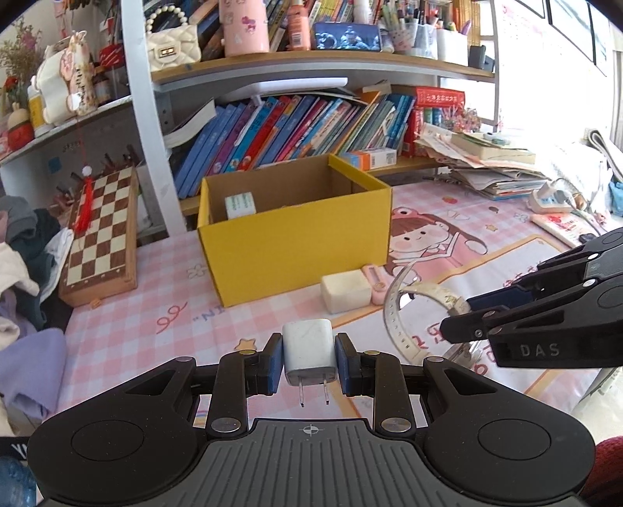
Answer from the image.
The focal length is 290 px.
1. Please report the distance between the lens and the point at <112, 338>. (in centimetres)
About 32.2 centimetres
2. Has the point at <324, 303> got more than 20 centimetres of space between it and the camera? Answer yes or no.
Yes
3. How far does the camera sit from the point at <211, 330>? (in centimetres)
About 33.3 centimetres
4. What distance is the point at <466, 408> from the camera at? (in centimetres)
About 6.1 centimetres
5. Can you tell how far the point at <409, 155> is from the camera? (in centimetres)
About 74.4 centimetres
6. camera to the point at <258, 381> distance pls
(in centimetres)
About 10.0 centimetres
